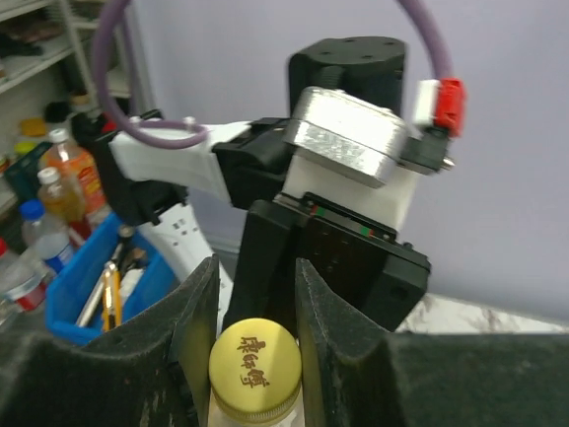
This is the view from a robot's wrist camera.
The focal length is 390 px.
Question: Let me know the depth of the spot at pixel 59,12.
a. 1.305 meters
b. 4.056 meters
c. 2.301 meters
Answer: c

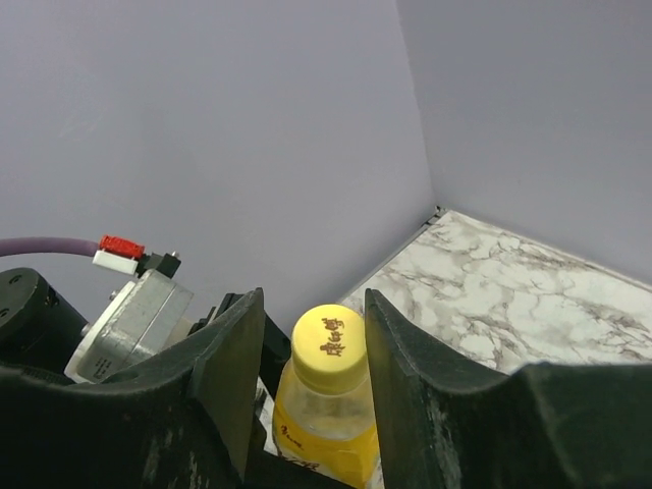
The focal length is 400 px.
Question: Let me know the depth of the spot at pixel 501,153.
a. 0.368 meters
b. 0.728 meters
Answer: b

